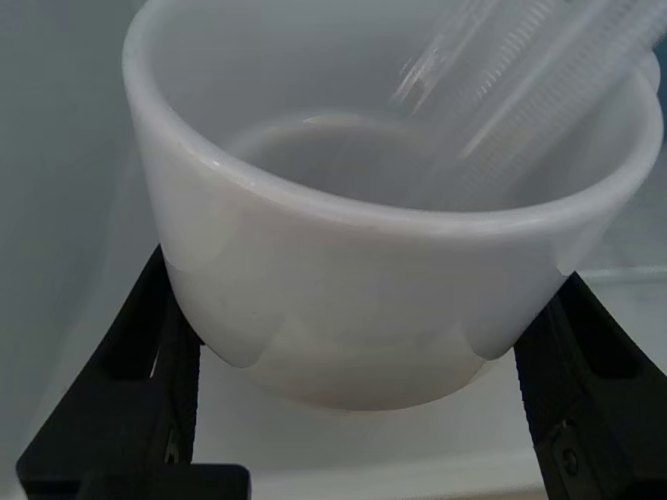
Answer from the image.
Prompt: is the spot at (281,477) further away than 3 inches from cam
A. Yes
B. No
Response: A

Prompt: At what distance from the camera does the spot at (382,69) appear?
A. 4.7 inches
B. 10.1 inches
Response: A

Prompt: For this image, determine the depth of the spot at (645,213).
A. 9.2 inches
B. 4.6 inches
Response: A

Prompt: If I'm looking through this camera, how far away is the spot at (289,134)?
A. 2.5 inches
B. 9.9 inches
C. 4.9 inches
Response: C

Prompt: The spot at (640,282) — depth?
A. 2.9 inches
B. 4.9 inches
C. 8.2 inches
Response: C

Prompt: Need depth of the spot at (336,471) from the camera.
A. 12.1 inches
B. 6.6 inches
Response: B

Prompt: Can you tell how far the spot at (342,475) is from the camera?
A. 6.6 inches
B. 10.0 inches
Response: A

